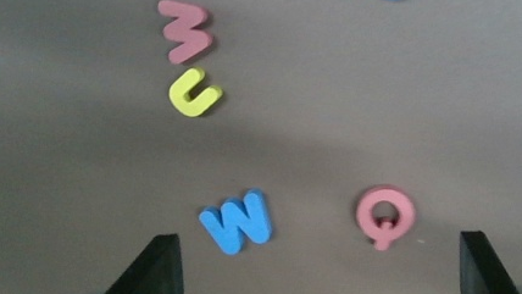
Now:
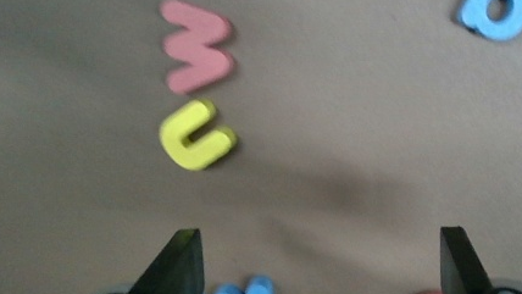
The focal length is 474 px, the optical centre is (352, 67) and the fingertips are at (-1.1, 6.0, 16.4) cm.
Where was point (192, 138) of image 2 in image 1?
[191, 95]
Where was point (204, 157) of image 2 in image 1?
[201, 108]
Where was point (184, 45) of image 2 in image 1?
[177, 31]
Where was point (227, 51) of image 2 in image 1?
[208, 31]
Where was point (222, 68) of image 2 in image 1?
[206, 43]
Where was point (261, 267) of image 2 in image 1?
[254, 182]
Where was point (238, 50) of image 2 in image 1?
[215, 29]
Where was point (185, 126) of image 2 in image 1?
[186, 87]
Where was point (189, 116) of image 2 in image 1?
[188, 80]
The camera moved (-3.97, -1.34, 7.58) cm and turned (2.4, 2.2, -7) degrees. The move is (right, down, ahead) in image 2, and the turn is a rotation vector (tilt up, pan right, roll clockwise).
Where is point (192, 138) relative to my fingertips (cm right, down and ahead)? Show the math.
Same point in image 1: (191, 95)
Lens distortion: small
Corrected for the turn = (191, 95) rotated by (-2.4, -2.2, 7) degrees = (167, 94)
Shift in y = 94 - 138 = -44 px
Pixels from centre = 94 - 67 = 27 px
Depth = (focal length × move down - pixels from centre × move ahead) / shift = (474 × (-1.34) - 27 × 7.58) / (-44) = (-635.16 - 204.66) / (-44) = -839.82 / (-44) = 19.1 cm
Right of the camera = (x - centre x) × depth / focal length = (192 - 352) × 19.1 / 474 = -6.4 cm
Down from the camera = (y - centre y) × depth / focal length = (138 - 67) × 19.1 / 474 = 2.9 cm
From the fingertips = (right, down, depth) - fingertips = (-6.4, 2.9, 19.1) - (-1.1, 6.0, 16.4) = (-5.3, -3.1, 2.7) cm
If I closed now, would that point be between the fingertips? no
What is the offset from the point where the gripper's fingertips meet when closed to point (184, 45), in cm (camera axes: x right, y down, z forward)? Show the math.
Same point in image 1: (177, 31)
Lens distortion: small
Corrected for the turn = (177, 31) rotated by (-2.4, -2.2, 7) degrees = (161, 28)
Shift in x = 161 - 184 = -23 px
Pixels from centre = 161 - 352 = -191 px
Depth = (focal length × move right - pixels from centre × move ahead) / shift = (474 × (-3.97) - (-191) × 7.58) / (-23) = (-1881.78 - (-1447.78)) / (-23) = -434 / (-23) = 18.9 cm
Right of the camera = (x - centre x) × depth / focal length = (184 - 352) × 18.9 / 474 = -6.7 cm
Down from the camera = (y - centre y) × depth / focal length = (45 - 67) × 18.9 / 474 = -0.9 cm
From the fingertips = (right, down, depth) - fingertips = (-6.7, -0.9, 18.9) - (-1.1, 6.0, 16.4) = (-5.6, -6.9, 2.5) cm
If I closed now, would that point be between the fingertips? no
